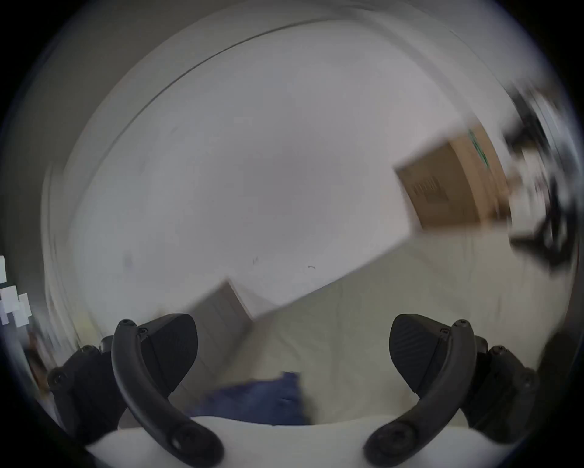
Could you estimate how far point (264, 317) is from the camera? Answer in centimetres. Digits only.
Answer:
111.5
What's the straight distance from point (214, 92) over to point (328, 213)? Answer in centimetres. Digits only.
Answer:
152.9
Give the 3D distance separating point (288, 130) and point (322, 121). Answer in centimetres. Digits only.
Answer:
27.4
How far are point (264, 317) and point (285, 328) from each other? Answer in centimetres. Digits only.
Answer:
32.3
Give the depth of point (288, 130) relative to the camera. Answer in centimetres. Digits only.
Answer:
115.0
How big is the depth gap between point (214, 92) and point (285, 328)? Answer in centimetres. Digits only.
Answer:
30.5
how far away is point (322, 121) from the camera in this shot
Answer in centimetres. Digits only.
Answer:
113.1
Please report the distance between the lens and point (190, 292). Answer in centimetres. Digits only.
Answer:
126.4
